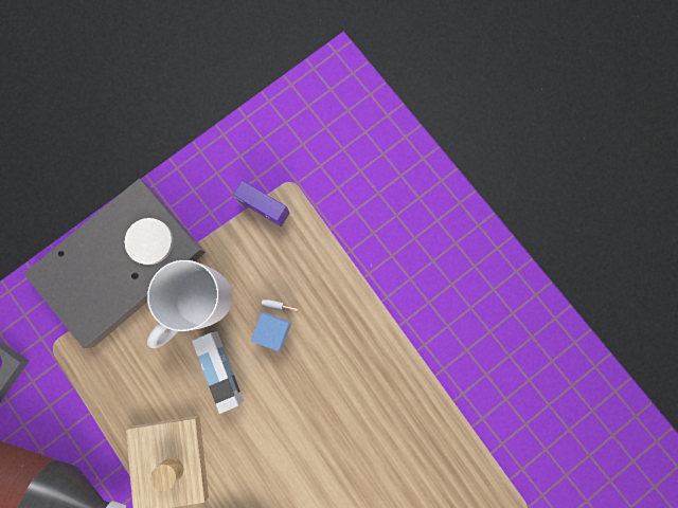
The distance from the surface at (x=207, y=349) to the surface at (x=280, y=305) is 9.2 cm.
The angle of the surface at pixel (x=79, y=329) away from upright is 90°.
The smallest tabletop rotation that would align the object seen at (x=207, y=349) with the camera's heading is 21°.
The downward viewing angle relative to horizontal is 83°.
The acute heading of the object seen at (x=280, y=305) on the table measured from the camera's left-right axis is 12°.
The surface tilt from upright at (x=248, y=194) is 90°.
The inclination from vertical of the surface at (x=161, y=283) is 1°.
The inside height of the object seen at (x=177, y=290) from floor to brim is 7.0 cm.
